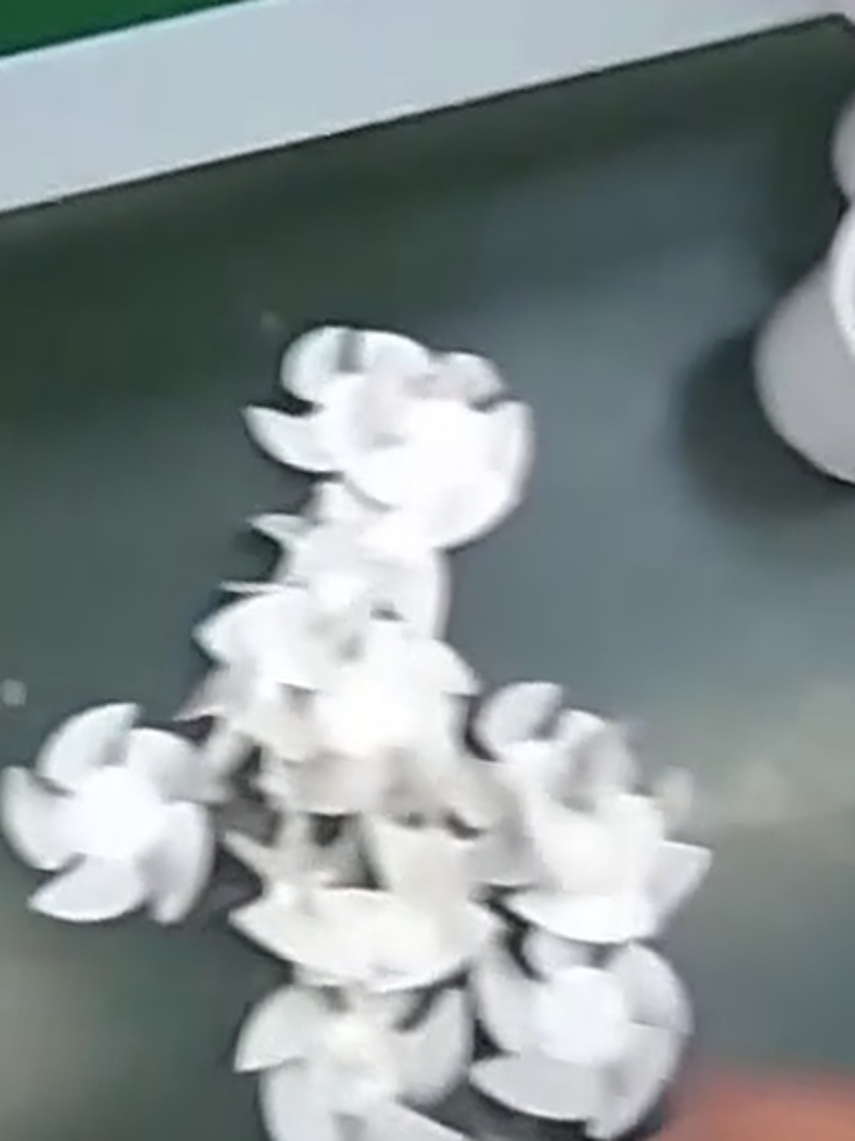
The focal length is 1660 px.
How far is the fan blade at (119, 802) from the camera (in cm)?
33.2
